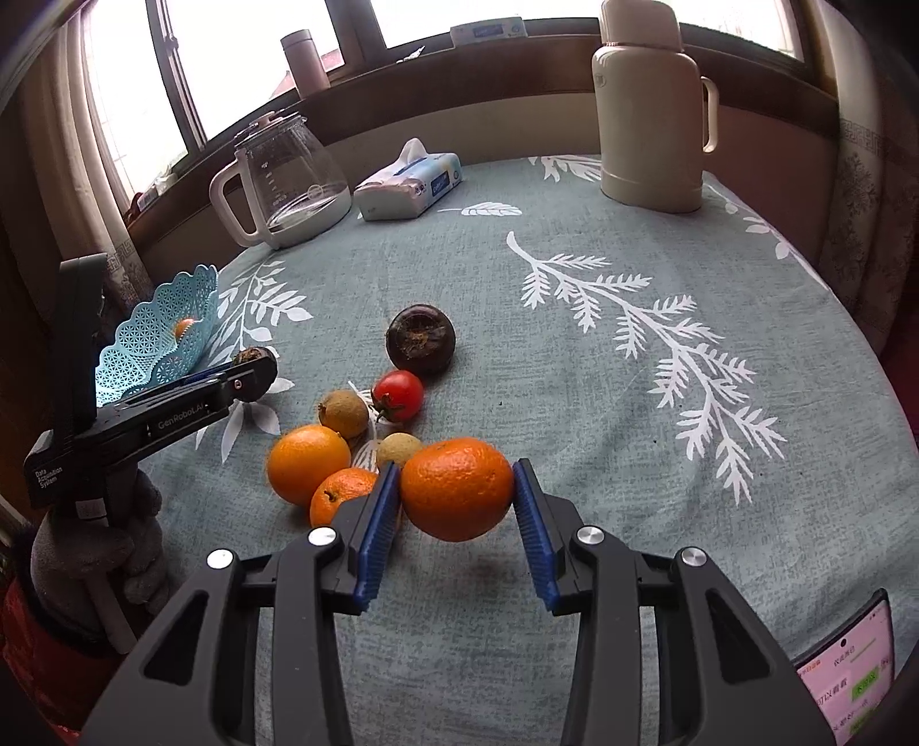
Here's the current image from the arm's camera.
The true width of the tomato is 1.1 in.
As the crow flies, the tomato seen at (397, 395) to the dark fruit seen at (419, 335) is 1.7 in.
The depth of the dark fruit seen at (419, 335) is 8.0 in.
